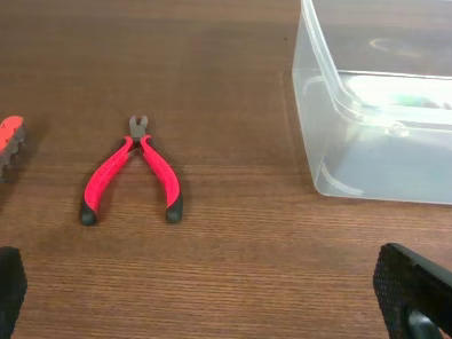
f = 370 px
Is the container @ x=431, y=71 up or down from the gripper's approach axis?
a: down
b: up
a
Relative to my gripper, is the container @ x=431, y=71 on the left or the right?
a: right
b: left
a
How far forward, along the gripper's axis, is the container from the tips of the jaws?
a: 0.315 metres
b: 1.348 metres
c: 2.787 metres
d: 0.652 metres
a
